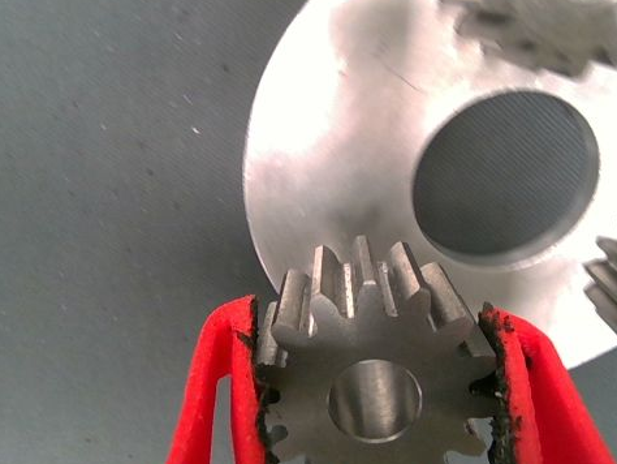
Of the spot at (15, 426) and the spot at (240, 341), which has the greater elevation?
spot at (240, 341)
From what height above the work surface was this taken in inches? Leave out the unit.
5.1
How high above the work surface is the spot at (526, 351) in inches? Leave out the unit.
2.6
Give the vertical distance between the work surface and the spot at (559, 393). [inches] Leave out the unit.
3.0
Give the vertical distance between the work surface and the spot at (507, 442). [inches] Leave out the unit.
3.2
